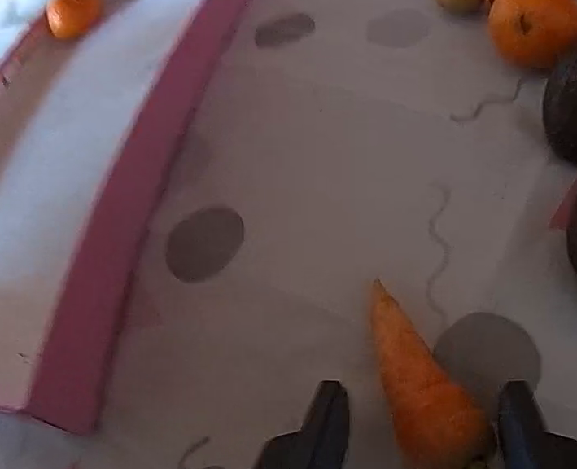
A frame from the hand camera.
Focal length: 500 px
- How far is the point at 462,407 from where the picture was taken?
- approx. 10.1 centimeters
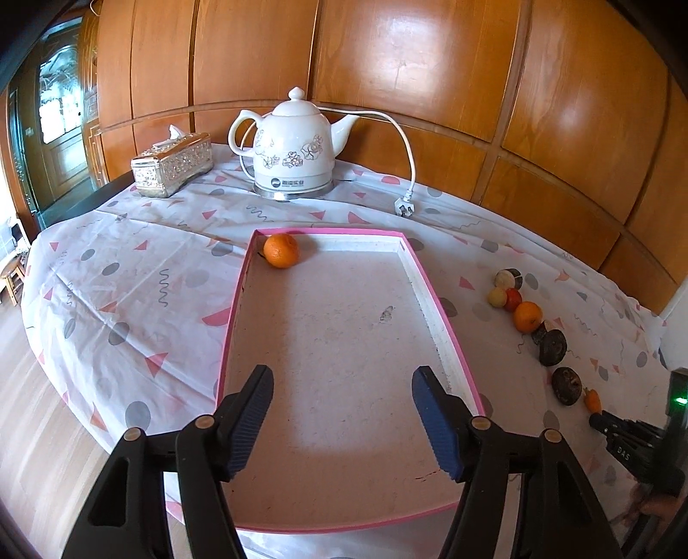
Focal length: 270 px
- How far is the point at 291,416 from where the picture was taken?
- approx. 18.0 centimeters
